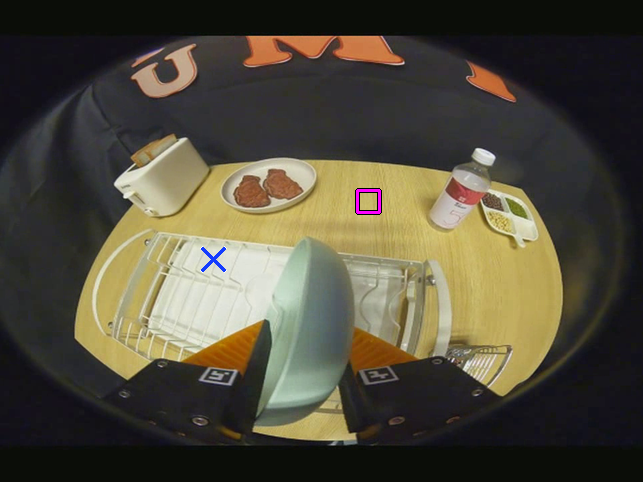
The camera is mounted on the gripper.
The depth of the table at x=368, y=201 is 40 cm.
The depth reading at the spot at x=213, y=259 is 34 cm.
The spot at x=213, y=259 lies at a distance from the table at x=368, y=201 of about 30 cm.
